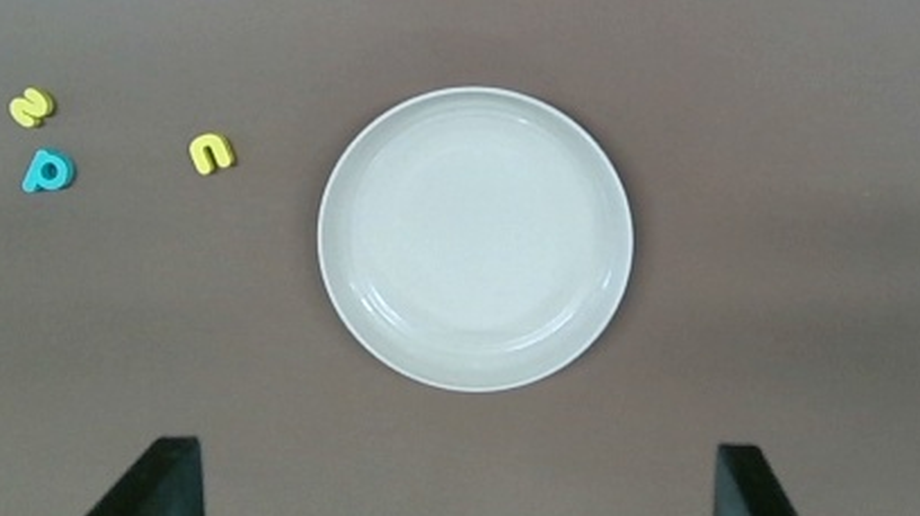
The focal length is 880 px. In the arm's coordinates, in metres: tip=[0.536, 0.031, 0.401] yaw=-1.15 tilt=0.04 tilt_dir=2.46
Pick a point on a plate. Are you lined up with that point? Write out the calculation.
Plate: at (476, 226)
Going straight down, the gripper lands at: (523, 155)
Error right in the image ≈ -0.031 m
Error up in the image ≈ -0.047 m
Image right, in the arm's axes = (cos(yaw), sin(yaw)) = (cos(-1.15), sin(-1.15)) = (0.408, -0.913)
Image up, in the arm's axes = (-sin(yaw), cos(yaw)) = (0.913, 0.408)
Move = error right × image right + error up × image up = -0.031 × (0.408, -0.913) + (-0.047) × (0.913, 0.408) = (-0.056, 0.009) m
Target = tip + move = (0.536, 0.031) + (-0.056, 0.009) = (0.480, 0.040) m
Distance to move = √((-0.056)² + 0.009²) = 0.057 m
Lined up (within 0.02 m)? 0.057 ≥ 0.02, so no
